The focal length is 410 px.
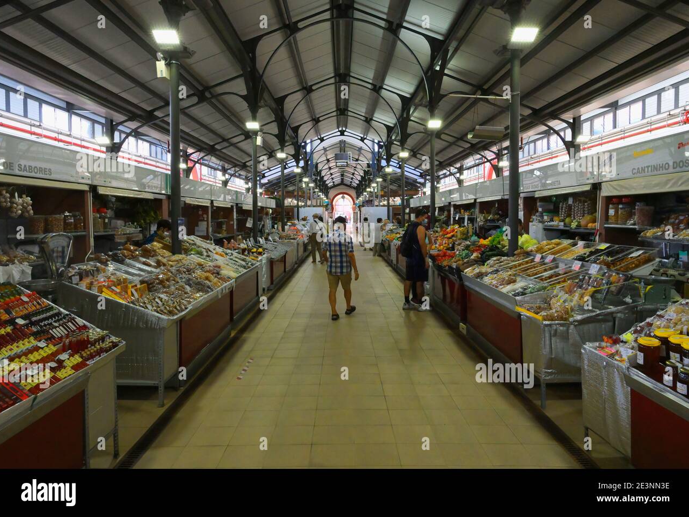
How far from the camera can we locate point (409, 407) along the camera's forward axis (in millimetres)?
3526

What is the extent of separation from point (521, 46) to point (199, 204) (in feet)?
21.7

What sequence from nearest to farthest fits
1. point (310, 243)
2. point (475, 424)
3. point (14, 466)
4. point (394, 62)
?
1. point (14, 466)
2. point (475, 424)
3. point (394, 62)
4. point (310, 243)

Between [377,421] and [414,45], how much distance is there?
1017 centimetres

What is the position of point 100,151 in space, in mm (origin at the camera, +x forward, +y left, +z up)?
(12796, 7695, 3358)

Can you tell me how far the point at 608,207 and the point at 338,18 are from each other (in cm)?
754

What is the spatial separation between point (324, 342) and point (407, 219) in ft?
53.8

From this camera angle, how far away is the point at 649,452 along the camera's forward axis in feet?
7.40

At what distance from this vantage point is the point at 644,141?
162 inches

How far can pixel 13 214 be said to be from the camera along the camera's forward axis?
3.90 meters

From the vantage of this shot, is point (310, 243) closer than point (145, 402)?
No

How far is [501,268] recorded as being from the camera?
5519mm

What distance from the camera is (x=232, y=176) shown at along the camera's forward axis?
89.3ft

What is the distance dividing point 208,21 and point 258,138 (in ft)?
8.89

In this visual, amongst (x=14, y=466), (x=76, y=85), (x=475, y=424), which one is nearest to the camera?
(x=14, y=466)

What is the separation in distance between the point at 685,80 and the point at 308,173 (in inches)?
842

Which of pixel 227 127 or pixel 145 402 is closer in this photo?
pixel 145 402

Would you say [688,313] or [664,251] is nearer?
[688,313]

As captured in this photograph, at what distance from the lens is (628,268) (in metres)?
3.99

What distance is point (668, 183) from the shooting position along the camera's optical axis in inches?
145

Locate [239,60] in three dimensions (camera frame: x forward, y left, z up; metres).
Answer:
(9.29, 2.41, 4.53)

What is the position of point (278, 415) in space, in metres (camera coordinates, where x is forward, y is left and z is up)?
(3.37, 0.55, -1.31)

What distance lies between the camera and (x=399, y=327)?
617 cm
